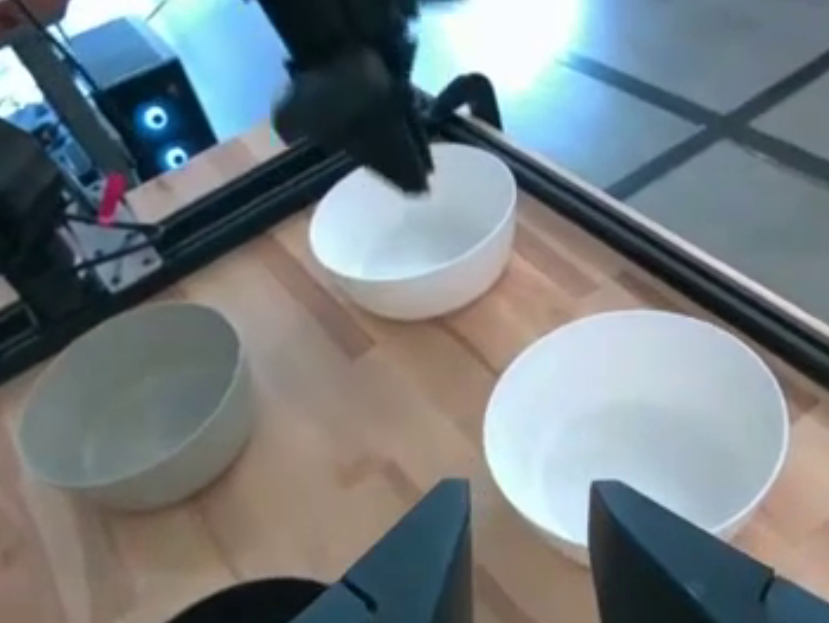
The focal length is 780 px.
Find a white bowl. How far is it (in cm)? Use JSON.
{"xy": [638, 396], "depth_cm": 47.9}
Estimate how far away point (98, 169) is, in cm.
189.5
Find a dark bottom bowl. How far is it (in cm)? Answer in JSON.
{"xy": [245, 612], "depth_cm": 36.7}
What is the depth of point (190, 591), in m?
0.472
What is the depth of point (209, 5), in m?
3.598
